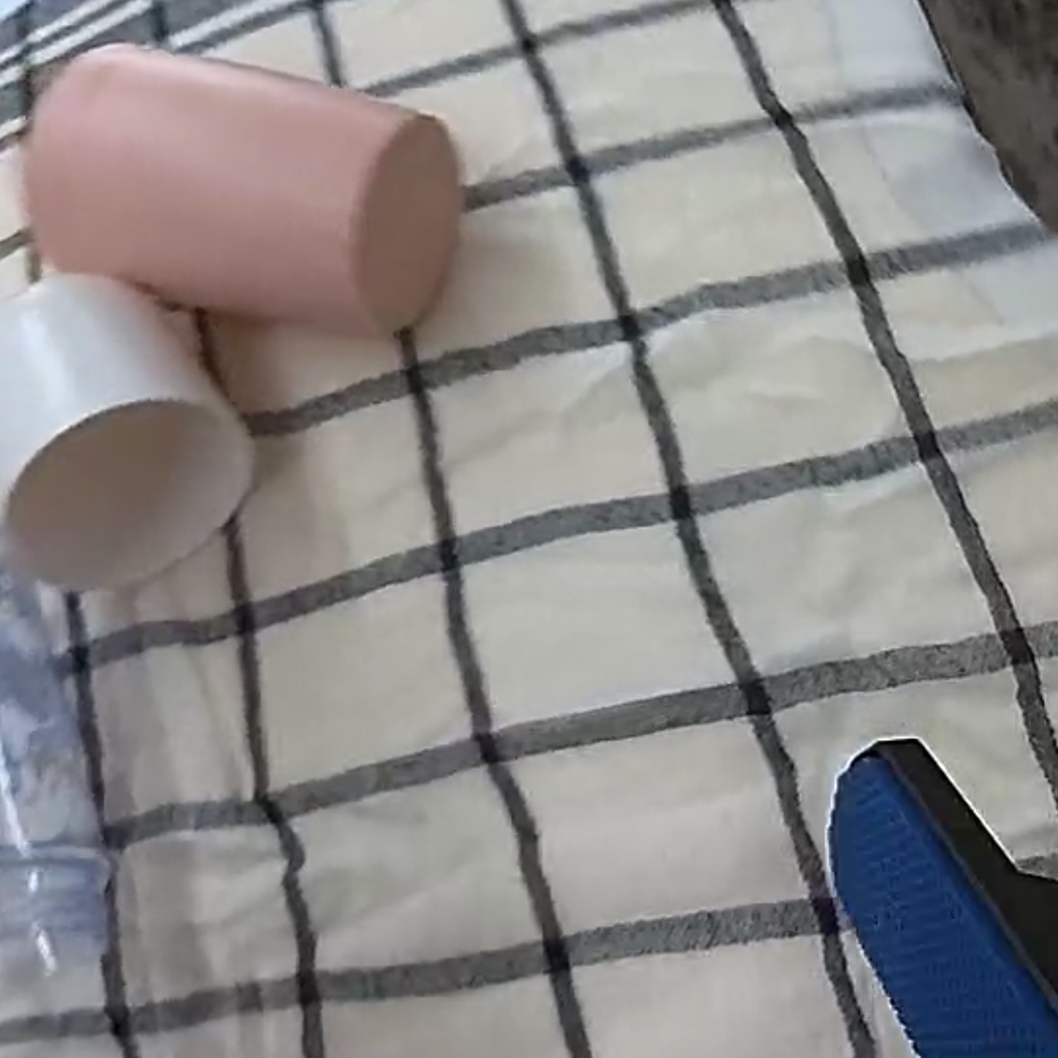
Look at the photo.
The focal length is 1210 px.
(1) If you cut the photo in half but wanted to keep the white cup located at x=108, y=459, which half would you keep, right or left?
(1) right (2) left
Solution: 2
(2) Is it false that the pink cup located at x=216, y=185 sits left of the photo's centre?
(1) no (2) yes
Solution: 1
